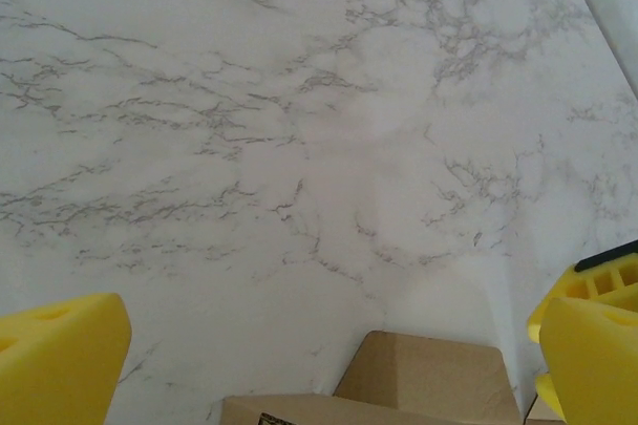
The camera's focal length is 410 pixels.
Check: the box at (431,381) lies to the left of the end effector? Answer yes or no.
no
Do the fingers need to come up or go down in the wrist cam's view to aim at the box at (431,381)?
down
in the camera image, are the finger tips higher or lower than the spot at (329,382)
higher
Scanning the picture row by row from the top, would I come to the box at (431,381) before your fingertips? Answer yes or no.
no
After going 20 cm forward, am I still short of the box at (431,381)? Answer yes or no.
no
